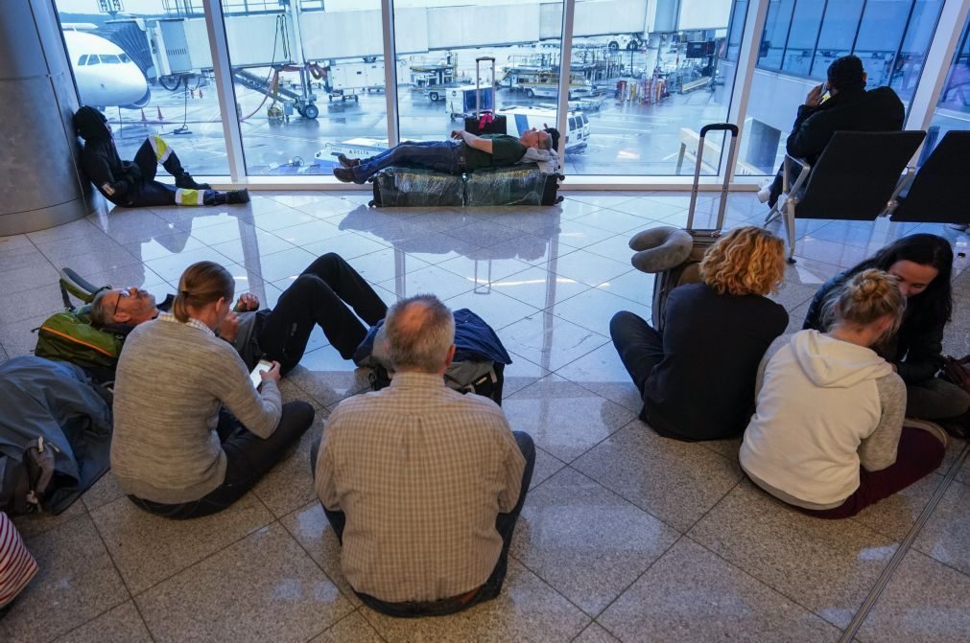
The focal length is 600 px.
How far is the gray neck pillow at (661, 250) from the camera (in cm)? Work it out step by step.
Edges: (628, 244), (693, 244)
Physical size ≈ 29.4 cm
Size in the image = 693 − 628 = 65 px
Depth = focal length × physical size ÷ size in the image = 600 × 29.4 ÷ 65 = 271.4 cm
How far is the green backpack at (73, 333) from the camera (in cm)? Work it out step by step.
Edges: (37, 338), (123, 338)
Physical size ≈ 34.9 cm
Size in the image = 123 − 37 = 86 px
Depth = focal length × physical size ÷ size in the image = 600 × 34.9 ÷ 86 = 243.5 cm
